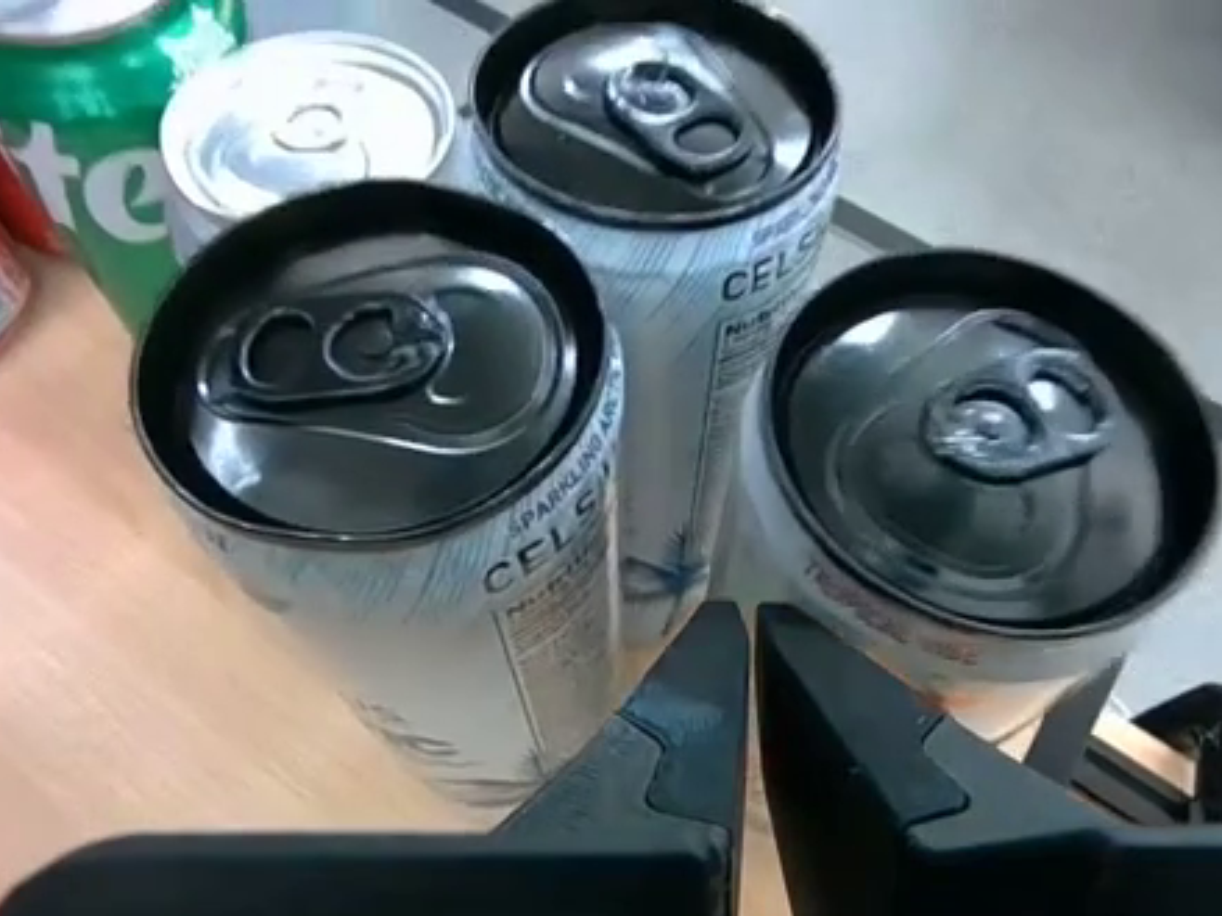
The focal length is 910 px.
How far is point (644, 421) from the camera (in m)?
0.152
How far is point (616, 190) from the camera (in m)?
0.121
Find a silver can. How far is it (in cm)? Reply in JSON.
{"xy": [313, 112], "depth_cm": 17.2}
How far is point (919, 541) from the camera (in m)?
0.112
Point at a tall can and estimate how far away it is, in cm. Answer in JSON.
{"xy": [382, 385], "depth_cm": 10.1}
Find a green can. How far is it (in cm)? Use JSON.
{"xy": [70, 65], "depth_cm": 18.5}
